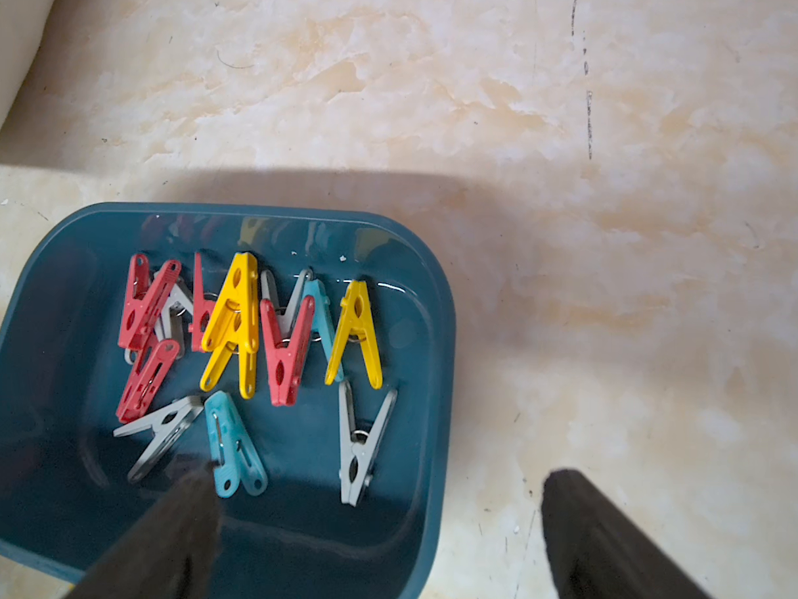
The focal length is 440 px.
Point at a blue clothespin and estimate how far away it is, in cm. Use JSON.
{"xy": [236, 459], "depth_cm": 23.9}
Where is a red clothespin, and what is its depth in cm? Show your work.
Location: (157, 355)
Edge pixels: (128, 422), (165, 339)
Apparent size = √((165 − 128)² + (422 − 339)²) = 91 px
Real size ≈ 5.3 cm
Depth = focal length × real size ÷ apparent size = 440 × 5.3 ÷ 91 = 25.6 cm
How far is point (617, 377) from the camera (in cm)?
22.0
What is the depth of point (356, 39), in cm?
32.3
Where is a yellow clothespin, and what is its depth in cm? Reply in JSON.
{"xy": [354, 308], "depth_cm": 25.1}
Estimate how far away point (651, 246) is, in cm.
23.4
